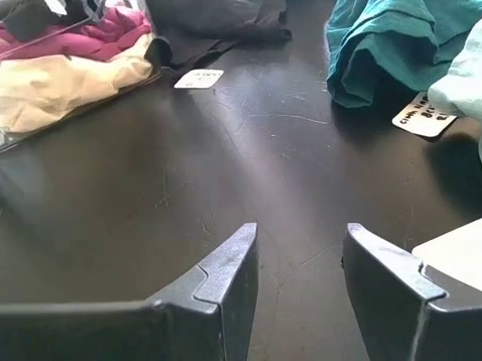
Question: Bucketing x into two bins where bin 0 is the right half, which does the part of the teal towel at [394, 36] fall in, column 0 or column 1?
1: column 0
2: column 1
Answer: 1

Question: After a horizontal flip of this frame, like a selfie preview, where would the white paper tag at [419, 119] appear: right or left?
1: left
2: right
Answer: 1

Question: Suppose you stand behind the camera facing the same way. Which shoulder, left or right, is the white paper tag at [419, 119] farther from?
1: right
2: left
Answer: 2

